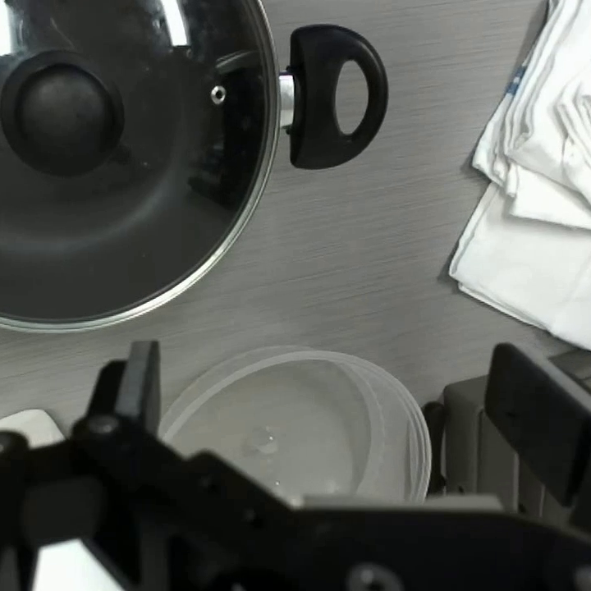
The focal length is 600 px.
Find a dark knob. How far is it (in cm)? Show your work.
Location: (60, 105)
Endpoints: (12, 72), (106, 158)
Span in pixels = sqrt((106 - 12)**2 + (158 - 72)**2) = 127 px
Physical span ~ 5.6 cm
Depth = focal length * physical span / span in pixels = 600 * 5.6 / 127 = 26.5 cm
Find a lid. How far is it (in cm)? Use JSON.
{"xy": [41, 134], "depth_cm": 27.4}
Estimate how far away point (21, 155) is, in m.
0.285
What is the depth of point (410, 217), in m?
0.509
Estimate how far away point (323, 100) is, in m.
0.353
